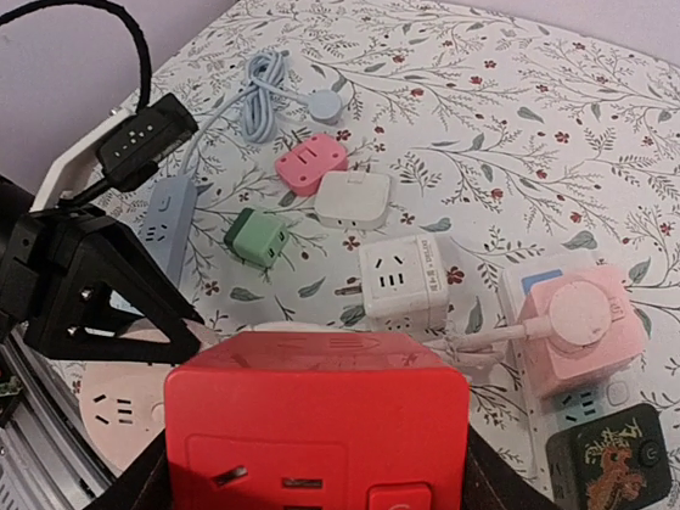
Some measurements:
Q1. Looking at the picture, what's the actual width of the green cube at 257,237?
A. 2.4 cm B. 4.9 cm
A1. B

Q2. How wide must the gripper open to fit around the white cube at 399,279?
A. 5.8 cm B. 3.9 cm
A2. A

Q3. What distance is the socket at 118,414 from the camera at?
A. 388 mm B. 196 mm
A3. B

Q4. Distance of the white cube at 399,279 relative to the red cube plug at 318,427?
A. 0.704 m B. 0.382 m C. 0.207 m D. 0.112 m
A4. C

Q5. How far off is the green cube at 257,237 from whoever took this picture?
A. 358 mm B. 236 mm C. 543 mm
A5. A

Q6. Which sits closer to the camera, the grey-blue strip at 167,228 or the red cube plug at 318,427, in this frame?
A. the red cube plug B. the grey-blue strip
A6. A

